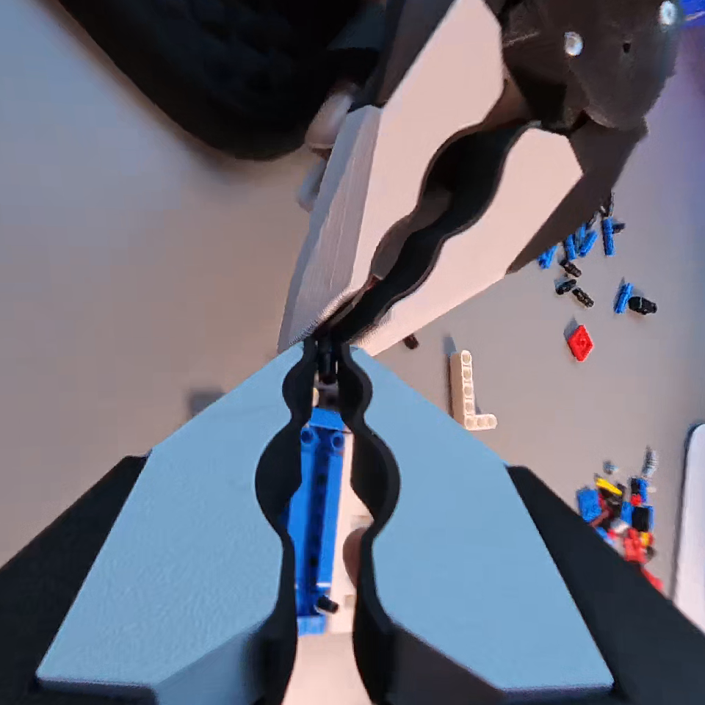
Query: Pixel (465, 260) is how far from the camera? Measure in mm. Leave out the unit.
Result: 168
Query: Pixel (271, 110) is how far from the camera? Measure in mm. Leave out the unit.
Result: 230
Query: Pixel (443, 356) is how far from the camera? Measure in mm. Leave out the unit.
Result: 297
Query: Pixel (84, 671) is how far from the camera? Measure in mm. Leave out the unit.
Result: 60
Query: Pixel (293, 642) is how far from the camera? Measure in mm. Leave out the unit.
Result: 78
Query: Pixel (635, 303) is how far from the camera? Measure in mm. Leave out the unit.
Result: 411
